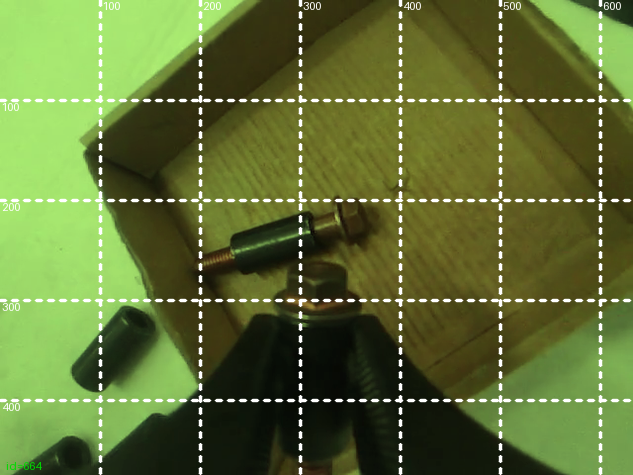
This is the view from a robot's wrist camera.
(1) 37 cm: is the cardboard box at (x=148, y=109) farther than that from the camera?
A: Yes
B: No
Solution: B
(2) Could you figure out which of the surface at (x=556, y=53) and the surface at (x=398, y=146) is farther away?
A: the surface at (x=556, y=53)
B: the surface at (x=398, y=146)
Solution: B
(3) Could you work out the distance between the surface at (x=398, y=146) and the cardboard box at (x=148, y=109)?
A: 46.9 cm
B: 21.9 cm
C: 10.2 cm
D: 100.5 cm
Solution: C
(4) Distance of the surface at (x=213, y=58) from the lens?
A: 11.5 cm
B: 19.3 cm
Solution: B
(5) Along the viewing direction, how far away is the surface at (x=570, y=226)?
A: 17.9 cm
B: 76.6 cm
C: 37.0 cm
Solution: A
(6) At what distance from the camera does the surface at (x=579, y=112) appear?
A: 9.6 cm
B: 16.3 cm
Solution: B
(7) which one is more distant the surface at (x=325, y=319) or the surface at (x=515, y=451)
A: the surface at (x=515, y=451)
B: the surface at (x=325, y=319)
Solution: B
